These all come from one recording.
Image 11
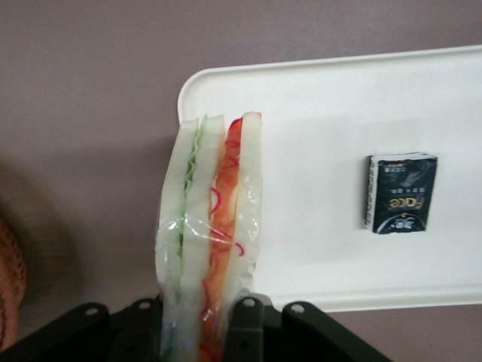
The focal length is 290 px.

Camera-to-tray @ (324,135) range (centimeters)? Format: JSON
{"estimate_cm": 28.4}
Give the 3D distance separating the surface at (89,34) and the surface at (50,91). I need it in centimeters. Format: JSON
{"estimate_cm": 6.6}
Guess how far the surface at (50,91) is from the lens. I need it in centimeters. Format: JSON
{"estimate_cm": 27.7}
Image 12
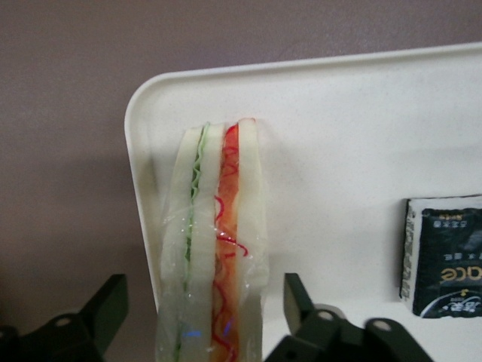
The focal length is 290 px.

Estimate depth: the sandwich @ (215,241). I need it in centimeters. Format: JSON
{"estimate_cm": 14.5}
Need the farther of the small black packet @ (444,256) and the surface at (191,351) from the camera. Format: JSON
{"estimate": "small black packet @ (444,256)"}
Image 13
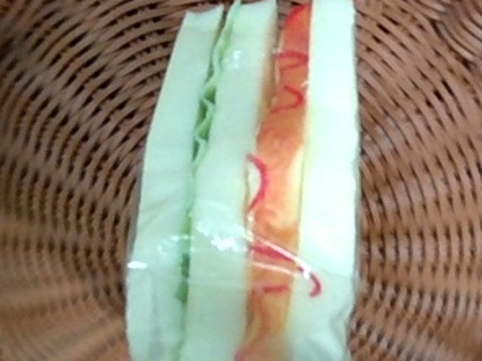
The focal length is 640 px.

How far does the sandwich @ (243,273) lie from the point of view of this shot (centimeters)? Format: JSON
{"estimate_cm": 13.1}
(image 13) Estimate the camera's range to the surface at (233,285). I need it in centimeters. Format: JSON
{"estimate_cm": 13.0}
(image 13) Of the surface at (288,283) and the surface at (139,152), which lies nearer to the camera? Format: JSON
{"estimate": "surface at (288,283)"}
